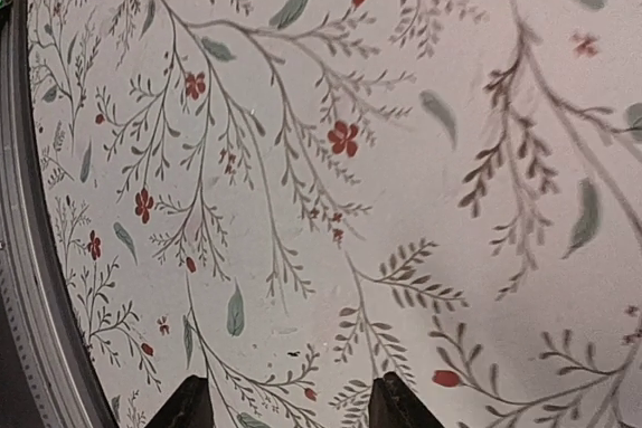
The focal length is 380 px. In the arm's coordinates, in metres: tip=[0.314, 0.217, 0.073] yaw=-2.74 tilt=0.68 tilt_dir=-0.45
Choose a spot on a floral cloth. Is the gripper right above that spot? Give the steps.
Floral cloth: at (342, 158)
Where the gripper would land: (357, 334)
Error right in the image ≈ -0.005 m
Error up in the image ≈ 0.070 m
Image right, in the arm's axes = (cos(yaw), sin(yaw)) = (cos(-2.74), sin(-2.74)) = (-0.920, -0.391)
Image up, in the arm's axes = (-sin(yaw), cos(yaw)) = (0.391, -0.920)
Move = error right × image right + error up × image up = -0.005 × (-0.920, -0.391) + 0.070 × (0.391, -0.920) = (0.032, -0.062) m
Target = tip + move = (0.314, 0.217) + (0.032, -0.062) = (0.346, 0.155) m
Length of the move = √(0.032² + (-0.062)²) = 0.070 m
Lined up (within 0.02 m)? 0.070 ≥ 0.02, so no
